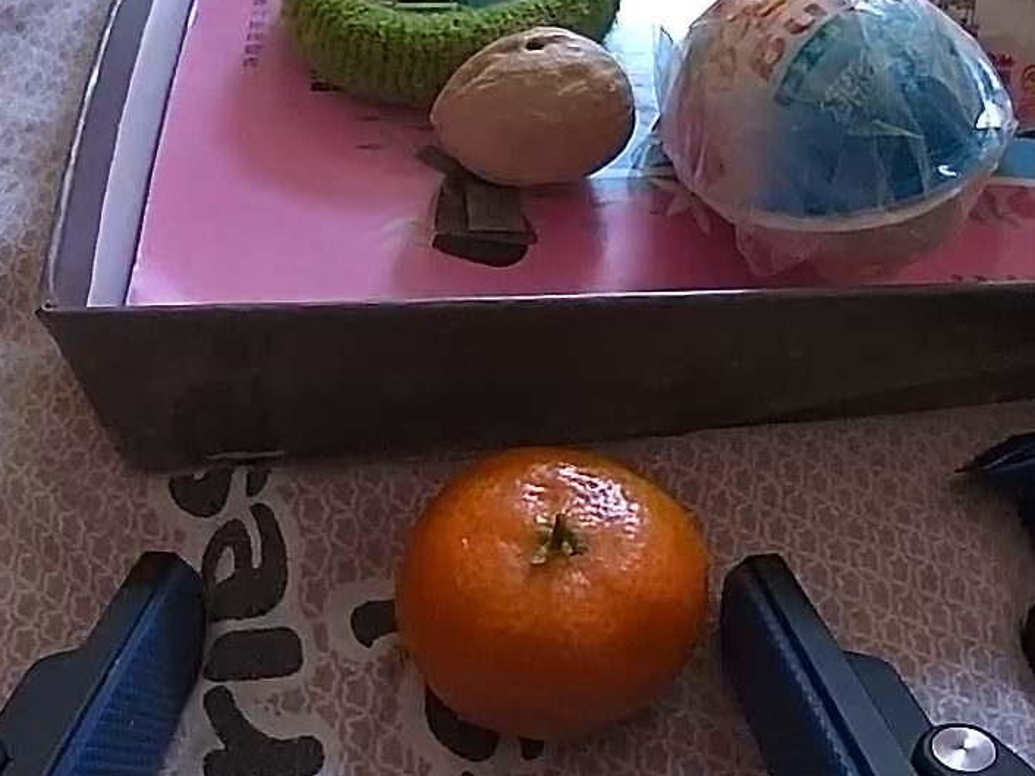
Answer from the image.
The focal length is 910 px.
The distance from the camera to the walnut @ (x=532, y=107) is fifteen centimetres.
In camera coordinates, the tangerine @ (x=553, y=593) has a depth of ten centimetres.
A gripper closing on the walnut @ (x=532, y=107) needs an opening of about three centimetres.
The z-distance from the camera to the shallow grey tray @ (x=632, y=365) is twelve centimetres.
The tangerine @ (x=553, y=593) has a width of four centimetres.
